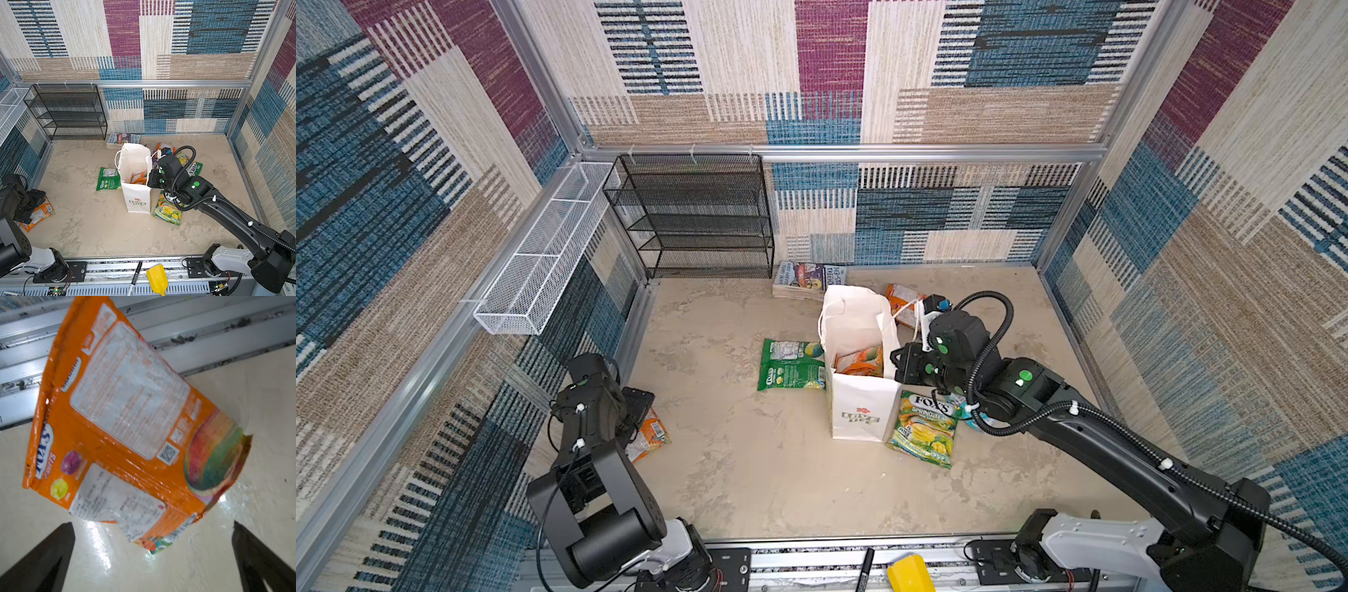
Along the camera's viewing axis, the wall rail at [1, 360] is 13.6 cm out.
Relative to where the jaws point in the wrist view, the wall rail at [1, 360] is 8.1 cm up.
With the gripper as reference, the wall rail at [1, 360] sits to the left.
